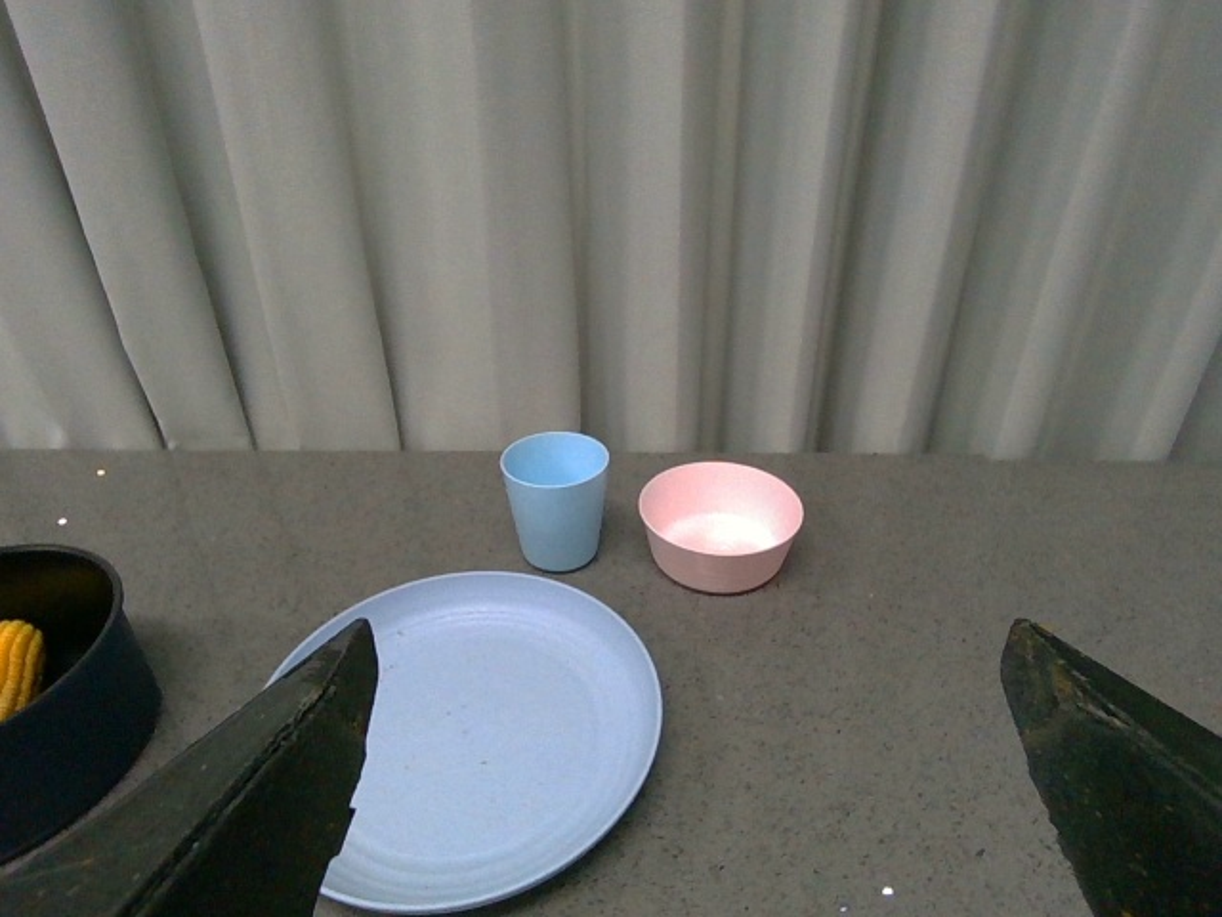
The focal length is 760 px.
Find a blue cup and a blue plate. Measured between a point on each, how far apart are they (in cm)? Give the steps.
Blue cup: pixel (556, 499), depth ≈ 51.4 cm
Blue plate: pixel (487, 734), depth ≈ 42.6 cm
Offset in the image plane ≈ 13.3 cm
Depth offset = 51.4 - 42.6 = 8.8 cm
Total distance = sqrt(offset in the image plane^2 + depth offset^2) = sqrt(13.3^2 + 8.8^2) = 15.9 cm
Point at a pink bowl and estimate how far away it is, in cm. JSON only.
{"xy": [720, 526], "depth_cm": 59.9}
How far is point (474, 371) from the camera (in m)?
0.675
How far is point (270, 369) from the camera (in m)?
0.686
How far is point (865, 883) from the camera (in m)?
0.354
